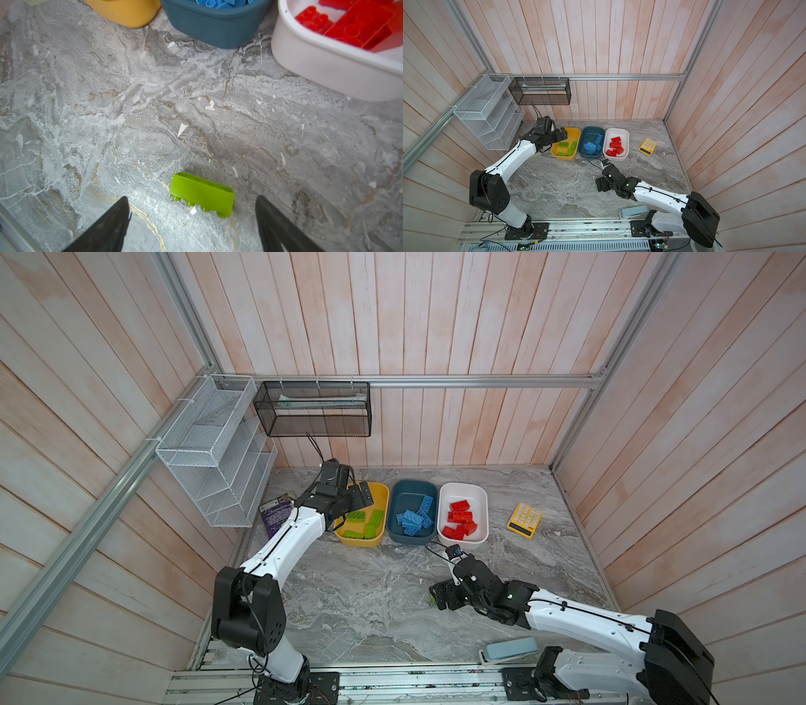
Operator: Relative to where the hand is now, is the green lego @ (201, 194) left or right?
Robot: right
